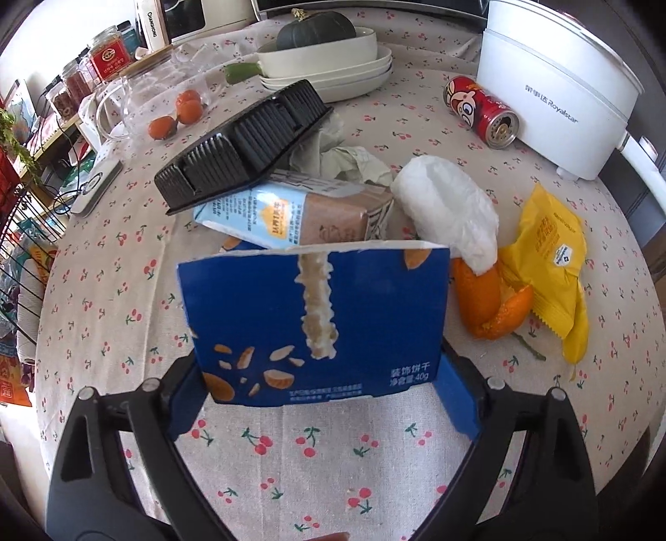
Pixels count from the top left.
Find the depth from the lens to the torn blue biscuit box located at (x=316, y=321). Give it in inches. 3.1
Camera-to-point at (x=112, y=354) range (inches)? 5.4
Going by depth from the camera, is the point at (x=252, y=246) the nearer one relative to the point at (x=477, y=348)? no
